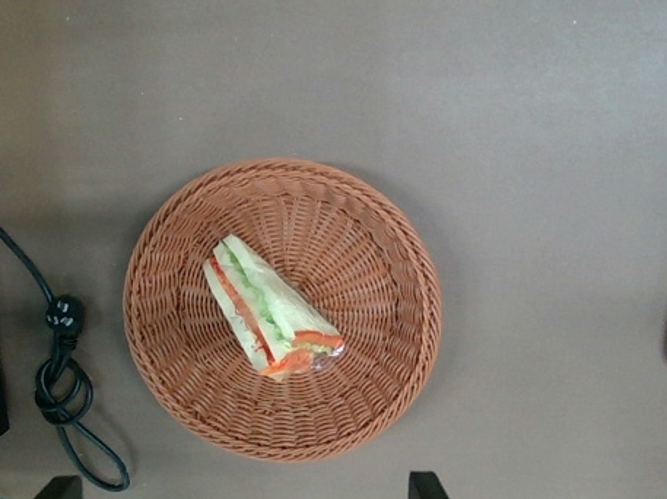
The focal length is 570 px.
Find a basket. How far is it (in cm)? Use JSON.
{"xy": [365, 381], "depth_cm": 55.8}
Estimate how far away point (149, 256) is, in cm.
52.1
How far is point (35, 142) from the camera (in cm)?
55.4
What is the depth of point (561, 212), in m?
0.54
